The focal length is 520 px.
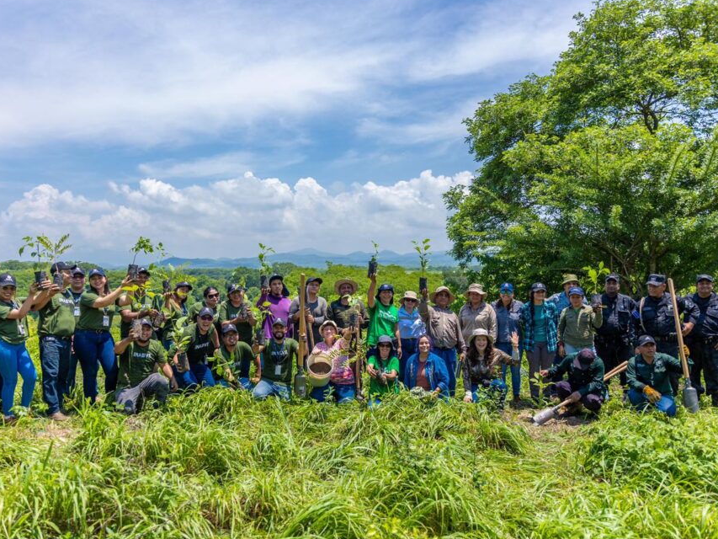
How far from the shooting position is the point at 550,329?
285 inches

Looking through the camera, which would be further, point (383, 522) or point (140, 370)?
point (140, 370)

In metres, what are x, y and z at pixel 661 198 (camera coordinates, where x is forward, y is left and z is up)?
(10.47, -6.00, 1.41)

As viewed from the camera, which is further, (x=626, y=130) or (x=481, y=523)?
(x=626, y=130)

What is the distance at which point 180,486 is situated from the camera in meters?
3.81

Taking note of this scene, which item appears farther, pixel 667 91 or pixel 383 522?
pixel 667 91

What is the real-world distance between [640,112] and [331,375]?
12750mm

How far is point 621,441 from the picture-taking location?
15.2ft

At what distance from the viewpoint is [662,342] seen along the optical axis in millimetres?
7061

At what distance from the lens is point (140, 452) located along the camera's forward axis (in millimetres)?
4348

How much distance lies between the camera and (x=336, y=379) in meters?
6.50

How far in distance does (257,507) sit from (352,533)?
30.5 inches

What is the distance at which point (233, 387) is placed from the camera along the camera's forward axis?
6118mm

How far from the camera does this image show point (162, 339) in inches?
282

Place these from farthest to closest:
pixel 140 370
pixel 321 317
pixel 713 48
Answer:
1. pixel 713 48
2. pixel 321 317
3. pixel 140 370

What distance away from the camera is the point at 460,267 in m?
17.3

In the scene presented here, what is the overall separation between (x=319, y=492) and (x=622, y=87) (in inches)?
558

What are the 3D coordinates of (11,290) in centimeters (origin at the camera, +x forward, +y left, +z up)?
(541, 371, -23)

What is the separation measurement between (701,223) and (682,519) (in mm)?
8125

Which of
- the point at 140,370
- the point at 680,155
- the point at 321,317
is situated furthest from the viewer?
the point at 680,155

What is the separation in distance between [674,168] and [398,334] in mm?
7096

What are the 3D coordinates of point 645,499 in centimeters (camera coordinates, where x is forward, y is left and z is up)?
(397, -217, -175)

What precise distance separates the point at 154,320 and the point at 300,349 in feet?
6.10
